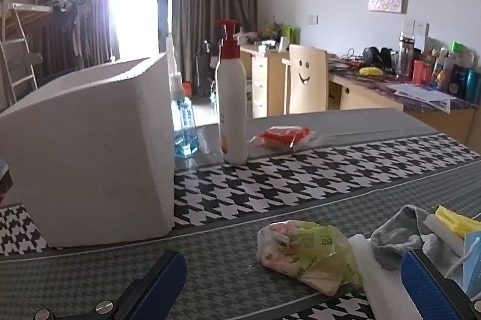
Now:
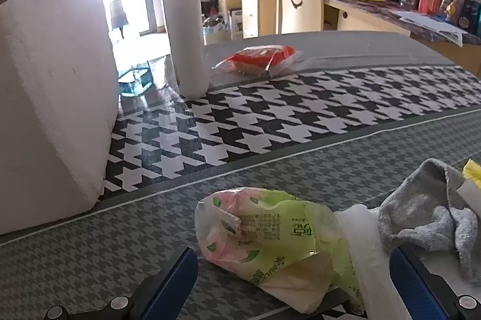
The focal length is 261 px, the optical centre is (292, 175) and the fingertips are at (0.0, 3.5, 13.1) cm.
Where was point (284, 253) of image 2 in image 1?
[316, 255]
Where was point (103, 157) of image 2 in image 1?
[172, 200]
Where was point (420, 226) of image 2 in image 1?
[399, 243]
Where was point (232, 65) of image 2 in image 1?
[263, 140]
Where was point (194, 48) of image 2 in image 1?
[240, 126]
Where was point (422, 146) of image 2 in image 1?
[404, 199]
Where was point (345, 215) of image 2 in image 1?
[350, 239]
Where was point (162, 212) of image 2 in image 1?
[226, 239]
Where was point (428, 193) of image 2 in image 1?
[405, 227]
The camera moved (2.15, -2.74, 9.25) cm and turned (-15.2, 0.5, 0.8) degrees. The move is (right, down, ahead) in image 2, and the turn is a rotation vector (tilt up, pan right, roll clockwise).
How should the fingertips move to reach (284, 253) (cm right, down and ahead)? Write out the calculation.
In image 1: (316, 255)
Lens distortion: small
With the camera's turn undone = (316, 255) rotated by (15.2, -0.5, -0.8) degrees = (313, 183)
Shift in y = 183 − 253 = -70 px
Pixels from centre = 183 − 175 = 8 px
Depth = (focal length × move down − pixels from centre × move ahead) / shift = (261 × (-2.74) − 8 × 9.25) / (-70) = (-715.14 − 74) / (-70) = -789.14 / (-70) = 11.3 cm
Right of the camera = (x − centre x) × depth / focal length = (284 − 292) × 11.3 / 261 = -0.3 cm
Down from the camera = (y − centre y) × depth / focal length = (253 − 175) × 11.3 / 261 = 3.4 cm
From the fingertips = (right, down, depth) − fingertips = (-0.3, 3.4, 11.3) − (0.0, 3.5, 13.1) = (-0.3, -0.1, -1.8) cm
Would closing now pinch that exact spot? yes
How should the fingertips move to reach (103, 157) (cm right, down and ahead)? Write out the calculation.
In image 1: (172, 200)
Lens distortion: too large to triangulate
Depth by eye ≈ 17.9 cm
Right of the camera ≈ -16.0 cm
Down from the camera ≈ -1.6 cm
From the fingertips = (right, down, depth) − fingertips = (-16.0, -1.6, 17.9) − (0.0, 3.5, 13.1) = (-16.0, -5.1, 4.8) cm
Would closing now pinch that exact spot? no
